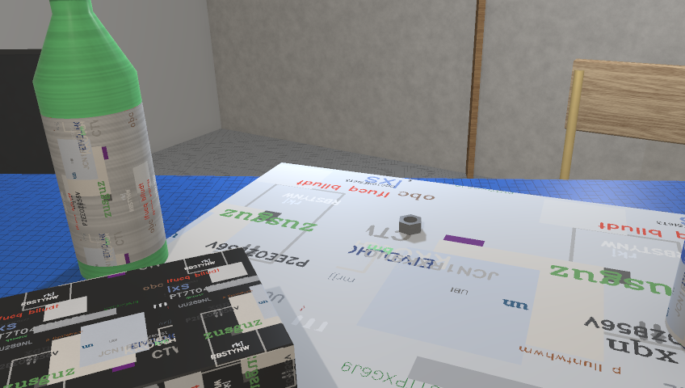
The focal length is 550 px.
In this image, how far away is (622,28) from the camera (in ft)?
8.056

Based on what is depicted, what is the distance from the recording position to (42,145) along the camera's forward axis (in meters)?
2.425

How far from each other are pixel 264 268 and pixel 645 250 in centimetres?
31.0

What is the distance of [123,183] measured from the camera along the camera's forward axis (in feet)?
1.326

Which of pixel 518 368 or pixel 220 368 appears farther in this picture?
pixel 518 368

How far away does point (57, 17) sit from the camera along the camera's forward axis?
0.371 meters

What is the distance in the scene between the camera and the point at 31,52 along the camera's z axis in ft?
7.539

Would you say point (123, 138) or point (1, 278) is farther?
point (1, 278)

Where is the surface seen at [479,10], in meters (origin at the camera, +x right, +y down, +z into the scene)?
(0.668, -0.893, 2.692)

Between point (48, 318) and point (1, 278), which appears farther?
point (1, 278)

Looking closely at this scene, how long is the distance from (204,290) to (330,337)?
0.328 ft

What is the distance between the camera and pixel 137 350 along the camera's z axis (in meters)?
0.254

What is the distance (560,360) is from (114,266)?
0.323 meters

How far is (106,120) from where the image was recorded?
1.258 ft

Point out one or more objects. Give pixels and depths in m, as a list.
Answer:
- nut (409, 224): 0.485 m

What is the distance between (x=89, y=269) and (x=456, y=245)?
0.296 metres

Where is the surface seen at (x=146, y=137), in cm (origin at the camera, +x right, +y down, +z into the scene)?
(-14.9, -4.3, 42.1)

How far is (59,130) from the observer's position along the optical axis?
0.381 meters
